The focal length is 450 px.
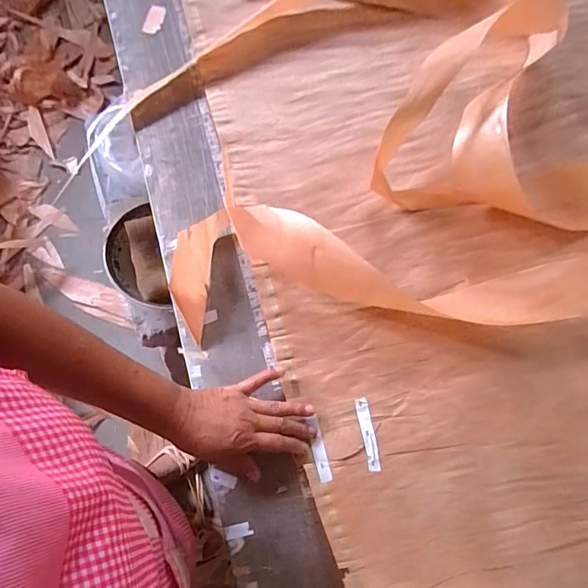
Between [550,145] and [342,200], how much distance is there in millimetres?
267

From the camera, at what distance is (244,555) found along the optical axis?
0.426m

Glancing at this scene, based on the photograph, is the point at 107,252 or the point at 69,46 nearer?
the point at 107,252

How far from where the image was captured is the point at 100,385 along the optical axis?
38.8 cm

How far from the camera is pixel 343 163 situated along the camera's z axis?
1.984 ft

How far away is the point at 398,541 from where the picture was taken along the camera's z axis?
0.441 m

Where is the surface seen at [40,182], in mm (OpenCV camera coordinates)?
(-841, -353, 1509)

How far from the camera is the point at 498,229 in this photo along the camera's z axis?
58.6 centimetres

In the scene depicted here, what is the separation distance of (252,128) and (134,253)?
23.2 centimetres

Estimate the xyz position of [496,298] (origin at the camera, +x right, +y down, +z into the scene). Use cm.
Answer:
(21.7, 1.3, 53.0)

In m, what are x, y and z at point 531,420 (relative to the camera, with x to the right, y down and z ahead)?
(0.257, 0.144, 0.508)

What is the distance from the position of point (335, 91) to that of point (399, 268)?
249 millimetres

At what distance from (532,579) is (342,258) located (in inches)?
15.57

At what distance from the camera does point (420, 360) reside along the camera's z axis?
1.702 feet

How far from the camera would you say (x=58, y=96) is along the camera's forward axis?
64.10 inches

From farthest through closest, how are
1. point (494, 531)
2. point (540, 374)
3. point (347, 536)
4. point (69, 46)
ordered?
point (69, 46) > point (540, 374) > point (494, 531) > point (347, 536)

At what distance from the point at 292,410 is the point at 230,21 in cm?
52.2

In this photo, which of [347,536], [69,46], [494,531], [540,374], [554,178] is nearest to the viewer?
[347,536]

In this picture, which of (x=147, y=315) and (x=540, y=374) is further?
(x=147, y=315)

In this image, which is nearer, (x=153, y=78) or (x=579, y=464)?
(x=579, y=464)

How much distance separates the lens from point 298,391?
0.490 meters

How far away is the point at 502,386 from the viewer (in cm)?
51.6

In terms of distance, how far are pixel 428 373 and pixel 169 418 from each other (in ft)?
0.947
